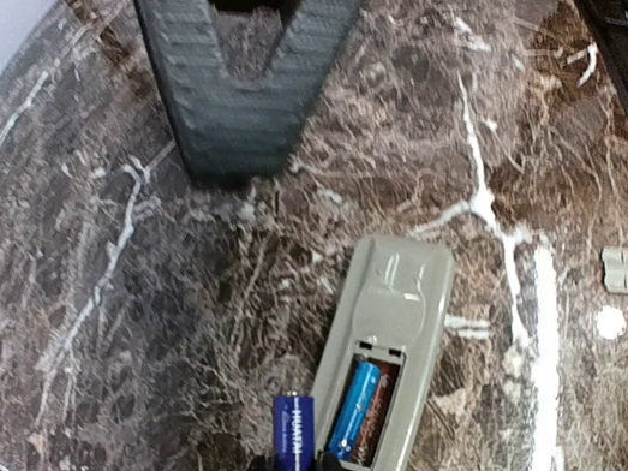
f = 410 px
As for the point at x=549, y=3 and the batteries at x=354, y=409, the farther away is the point at x=549, y=3.
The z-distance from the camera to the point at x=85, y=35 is 41 cm.
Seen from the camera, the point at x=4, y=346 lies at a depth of 23 cm.
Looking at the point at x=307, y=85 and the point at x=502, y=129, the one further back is the point at x=502, y=129.
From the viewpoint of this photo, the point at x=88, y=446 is 19 cm away.
